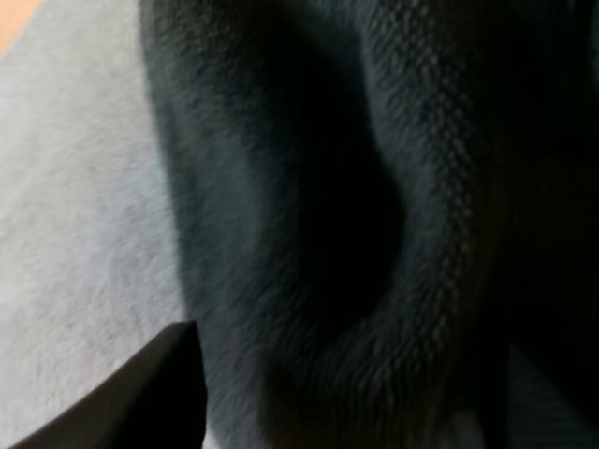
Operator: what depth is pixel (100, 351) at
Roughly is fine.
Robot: 28 cm
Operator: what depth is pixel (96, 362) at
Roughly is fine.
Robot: 28 cm
